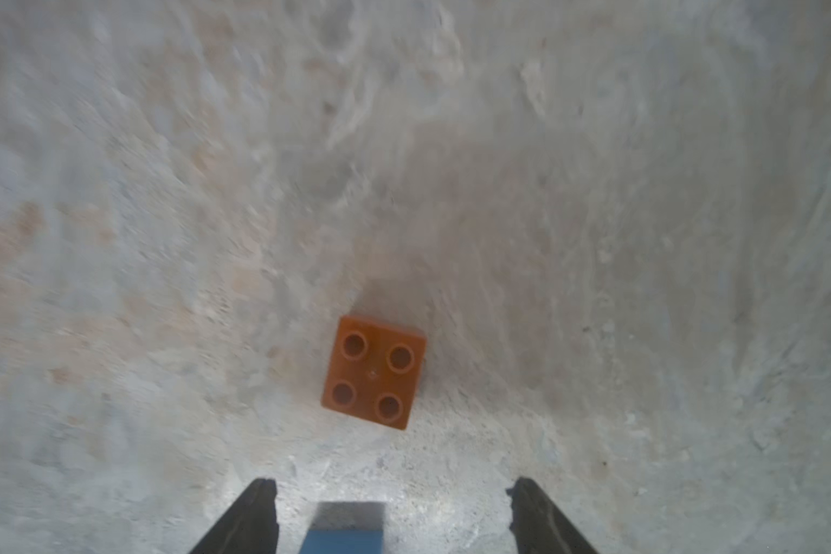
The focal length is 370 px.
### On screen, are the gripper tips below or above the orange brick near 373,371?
below

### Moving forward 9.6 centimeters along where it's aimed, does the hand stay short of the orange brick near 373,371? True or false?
false

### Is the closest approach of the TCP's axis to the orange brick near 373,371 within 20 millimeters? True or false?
true

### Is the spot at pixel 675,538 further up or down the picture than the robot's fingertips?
down

